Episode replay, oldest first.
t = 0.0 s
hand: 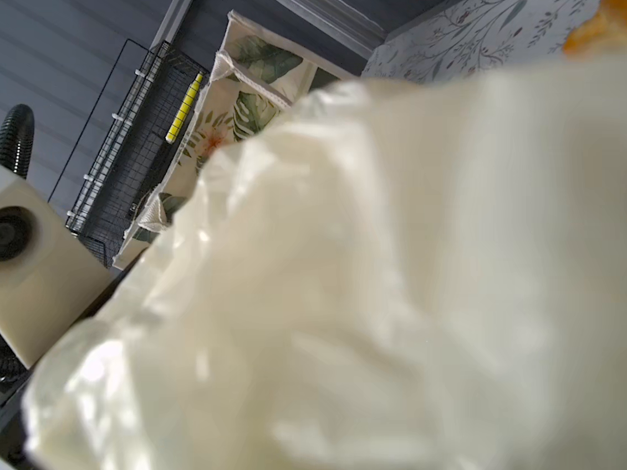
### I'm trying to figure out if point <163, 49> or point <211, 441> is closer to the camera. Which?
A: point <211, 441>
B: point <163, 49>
A: point <211, 441>

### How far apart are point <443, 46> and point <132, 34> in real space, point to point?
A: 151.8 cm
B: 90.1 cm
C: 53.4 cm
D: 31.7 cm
C: 53.4 cm

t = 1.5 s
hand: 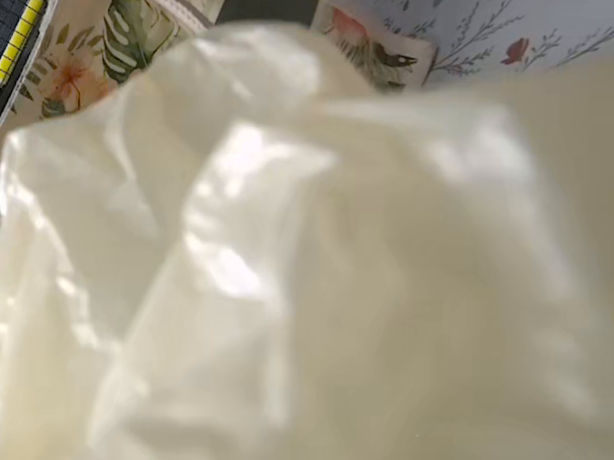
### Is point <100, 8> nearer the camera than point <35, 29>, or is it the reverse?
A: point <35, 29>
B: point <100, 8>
B: point <100, 8>

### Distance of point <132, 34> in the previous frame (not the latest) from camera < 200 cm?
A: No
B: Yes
B: Yes

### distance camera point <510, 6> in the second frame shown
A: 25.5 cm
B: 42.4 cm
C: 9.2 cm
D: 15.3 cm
B: 42.4 cm

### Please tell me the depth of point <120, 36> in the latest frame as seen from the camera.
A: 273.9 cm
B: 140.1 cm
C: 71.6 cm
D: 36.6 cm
D: 36.6 cm

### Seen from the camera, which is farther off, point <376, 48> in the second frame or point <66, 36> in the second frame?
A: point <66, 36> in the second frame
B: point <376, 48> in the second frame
B: point <376, 48> in the second frame

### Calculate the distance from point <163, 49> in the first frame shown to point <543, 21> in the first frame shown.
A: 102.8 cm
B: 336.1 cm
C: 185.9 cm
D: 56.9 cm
D: 56.9 cm

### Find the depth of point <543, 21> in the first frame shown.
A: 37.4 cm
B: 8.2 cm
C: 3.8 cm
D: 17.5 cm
A: 37.4 cm

